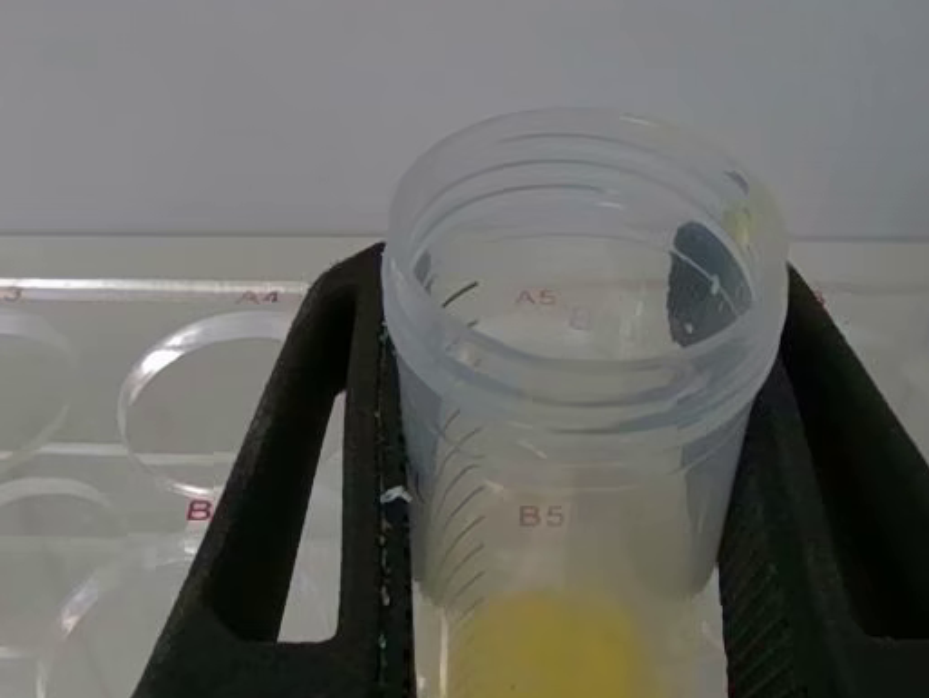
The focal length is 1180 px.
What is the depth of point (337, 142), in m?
0.265
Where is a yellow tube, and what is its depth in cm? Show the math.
Pixel: (576, 459)
Edge pixels: (409, 471), (732, 486)
Size in the image = sqrt((732 - 409)**2 + (486 - 471)**2) = 323 px
True size ~ 3.2 cm
Distance = focal length * true size / size in the image = 1180 * 3.2 / 323 = 11.7 cm
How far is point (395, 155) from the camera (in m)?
0.267
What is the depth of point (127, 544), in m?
0.210
